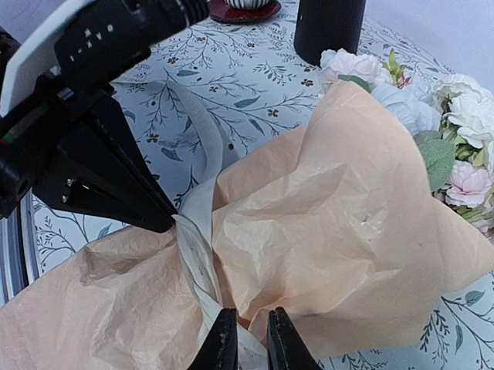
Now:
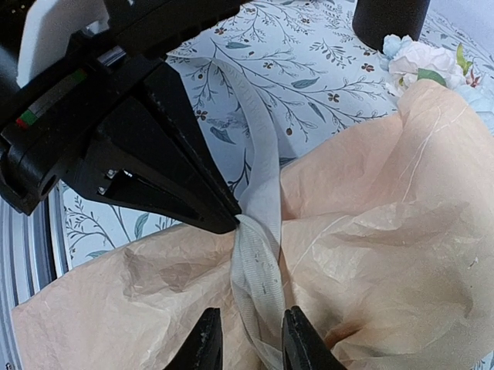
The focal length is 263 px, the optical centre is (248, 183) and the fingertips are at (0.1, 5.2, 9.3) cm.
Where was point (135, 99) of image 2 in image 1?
[84, 123]
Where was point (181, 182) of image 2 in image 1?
[121, 186]
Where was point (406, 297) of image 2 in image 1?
[315, 262]
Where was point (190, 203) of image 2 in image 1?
[132, 205]
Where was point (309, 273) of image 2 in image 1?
[226, 249]
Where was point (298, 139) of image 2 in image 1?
[239, 152]
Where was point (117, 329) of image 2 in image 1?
[76, 314]
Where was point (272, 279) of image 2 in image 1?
[206, 263]
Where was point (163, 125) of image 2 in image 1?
[106, 142]
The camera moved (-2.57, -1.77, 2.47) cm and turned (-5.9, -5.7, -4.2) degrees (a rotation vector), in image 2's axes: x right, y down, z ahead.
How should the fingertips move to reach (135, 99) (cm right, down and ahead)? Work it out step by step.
In image 1: (84, 123)
Lens distortion: too large to triangulate
Depth by eye ≈ 9.1 cm
Right of the camera ≈ -4.3 cm
Down from the camera ≈ -3.2 cm
Offset = (right, down, depth) - fingertips = (-4.3, -3.2, 9.1) - (0.1, 5.2, 9.3) = (-4.4, -8.4, -0.2) cm
Is that point where the fingertips would close? no
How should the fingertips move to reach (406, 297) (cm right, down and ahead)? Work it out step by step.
In image 1: (315, 262)
Lens distortion: too large to triangulate
Depth by eye ≈ 8.6 cm
Right of the camera ≈ 6.4 cm
Down from the camera ≈ 4.6 cm
Offset = (right, down, depth) - fingertips = (6.4, 4.6, 8.6) - (0.1, 5.2, 9.3) = (6.3, -0.6, -0.7) cm
Is that point where the fingertips would close? no
